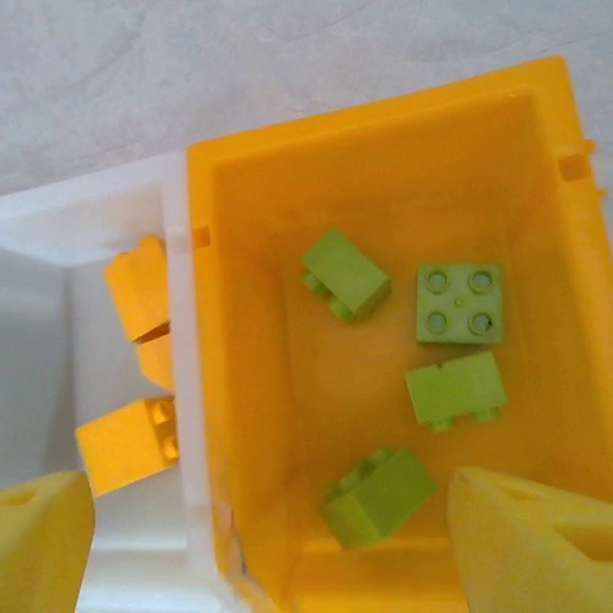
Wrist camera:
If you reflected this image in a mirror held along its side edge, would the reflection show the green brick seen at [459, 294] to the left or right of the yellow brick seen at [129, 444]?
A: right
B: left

B

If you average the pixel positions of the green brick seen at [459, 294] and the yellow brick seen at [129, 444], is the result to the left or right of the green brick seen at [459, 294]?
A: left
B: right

A

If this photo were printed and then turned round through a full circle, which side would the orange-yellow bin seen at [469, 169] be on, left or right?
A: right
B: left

A

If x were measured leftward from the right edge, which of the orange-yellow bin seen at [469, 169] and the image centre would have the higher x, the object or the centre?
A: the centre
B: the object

A

